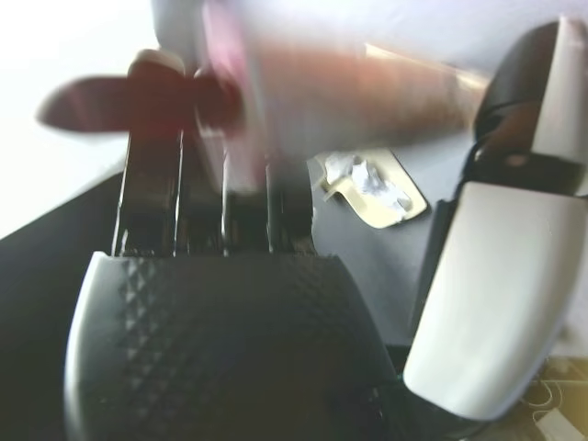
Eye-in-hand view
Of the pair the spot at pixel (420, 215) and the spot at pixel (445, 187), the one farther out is the spot at pixel (420, 215).
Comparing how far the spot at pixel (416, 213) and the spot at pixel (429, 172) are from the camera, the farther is the spot at pixel (416, 213).
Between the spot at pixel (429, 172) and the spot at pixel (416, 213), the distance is 6cm.
